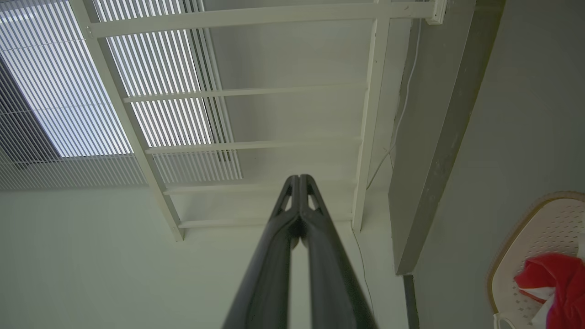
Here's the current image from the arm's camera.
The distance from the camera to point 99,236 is 1094 mm.
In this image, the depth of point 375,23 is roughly 606 mm.
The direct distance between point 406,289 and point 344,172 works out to 581 mm.
